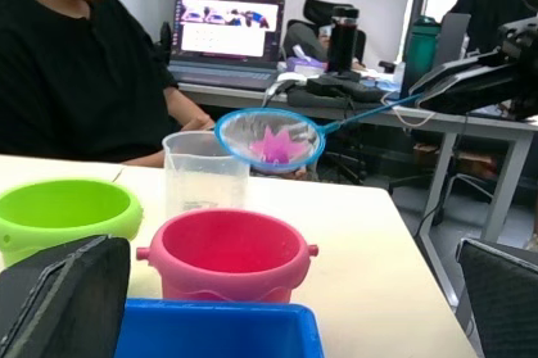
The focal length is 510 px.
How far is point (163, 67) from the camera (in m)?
1.103
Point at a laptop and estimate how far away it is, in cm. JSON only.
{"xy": [225, 36], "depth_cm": 137.1}
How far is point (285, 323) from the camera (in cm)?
30.1
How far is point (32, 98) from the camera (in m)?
0.858
